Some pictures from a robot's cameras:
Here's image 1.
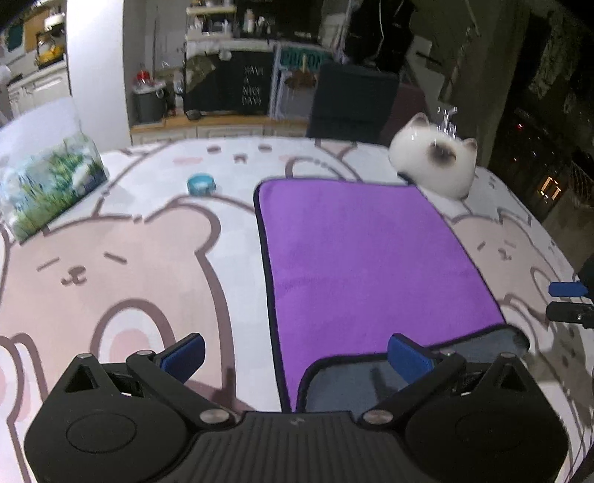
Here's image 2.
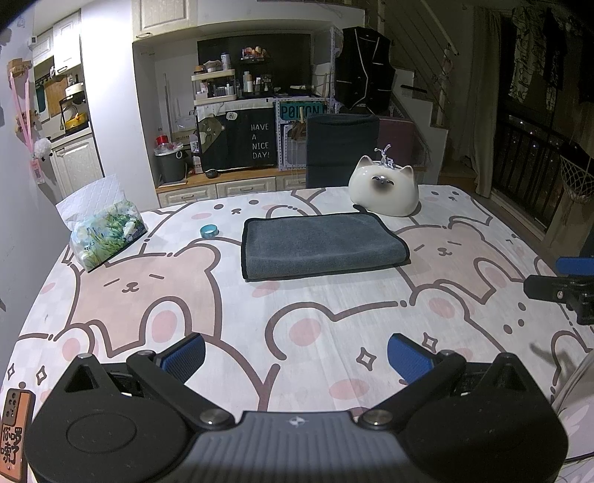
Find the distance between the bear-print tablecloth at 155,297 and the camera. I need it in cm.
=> 42.2
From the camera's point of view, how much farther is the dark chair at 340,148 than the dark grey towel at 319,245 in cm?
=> 73.2
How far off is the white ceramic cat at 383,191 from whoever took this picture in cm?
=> 58.1
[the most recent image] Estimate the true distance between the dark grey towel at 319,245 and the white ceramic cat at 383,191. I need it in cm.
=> 21.8
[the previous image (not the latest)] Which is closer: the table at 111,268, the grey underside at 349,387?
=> grey underside
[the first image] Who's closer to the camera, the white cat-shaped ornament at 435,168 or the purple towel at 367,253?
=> purple towel
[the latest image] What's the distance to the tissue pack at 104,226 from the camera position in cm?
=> 48.4
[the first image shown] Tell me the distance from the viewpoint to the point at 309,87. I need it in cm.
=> 159.6
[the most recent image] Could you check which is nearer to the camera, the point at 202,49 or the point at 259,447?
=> point at 259,447
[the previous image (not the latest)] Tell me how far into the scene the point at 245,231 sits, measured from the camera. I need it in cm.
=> 30.7
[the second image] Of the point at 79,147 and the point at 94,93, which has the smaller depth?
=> point at 94,93
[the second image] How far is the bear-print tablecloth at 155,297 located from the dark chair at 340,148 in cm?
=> 112.5
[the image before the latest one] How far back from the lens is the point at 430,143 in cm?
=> 40.2
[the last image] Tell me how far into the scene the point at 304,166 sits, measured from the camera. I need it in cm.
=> 210.2
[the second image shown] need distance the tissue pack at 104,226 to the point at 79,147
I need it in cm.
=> 190.1
